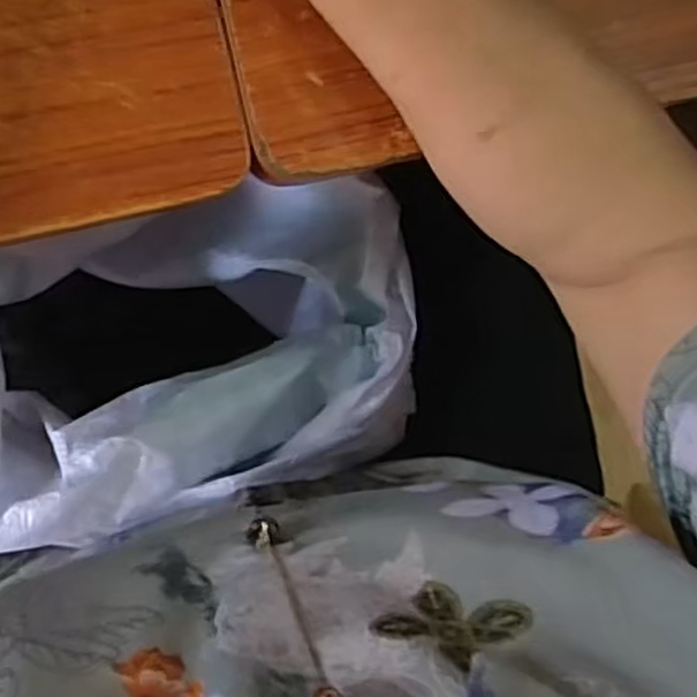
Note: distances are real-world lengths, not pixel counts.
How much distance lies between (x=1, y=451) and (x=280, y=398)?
160mm

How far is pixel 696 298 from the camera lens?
1.007 ft

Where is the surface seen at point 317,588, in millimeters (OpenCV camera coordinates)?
(-13, 77, 289)

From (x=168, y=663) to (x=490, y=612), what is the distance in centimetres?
9.8

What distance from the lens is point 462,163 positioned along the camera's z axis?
32.1 cm

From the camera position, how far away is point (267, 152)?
1.063ft

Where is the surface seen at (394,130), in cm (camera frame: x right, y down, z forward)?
(1.8, -9.2, 34.1)

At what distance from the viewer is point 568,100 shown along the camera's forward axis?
30.0 cm

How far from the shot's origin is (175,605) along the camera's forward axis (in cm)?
28.7

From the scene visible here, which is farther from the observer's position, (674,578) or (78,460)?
(78,460)

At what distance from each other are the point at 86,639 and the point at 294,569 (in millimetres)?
73

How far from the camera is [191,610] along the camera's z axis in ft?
0.941

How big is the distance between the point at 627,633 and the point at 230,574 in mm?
125

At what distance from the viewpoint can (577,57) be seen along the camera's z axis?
1.020 ft

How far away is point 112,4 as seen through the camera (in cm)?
30.1

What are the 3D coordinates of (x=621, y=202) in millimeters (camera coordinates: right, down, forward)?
(95, -54, 308)

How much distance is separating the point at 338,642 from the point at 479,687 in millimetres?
49

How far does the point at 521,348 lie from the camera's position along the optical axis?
0.510 meters

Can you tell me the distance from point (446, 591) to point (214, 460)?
167 millimetres
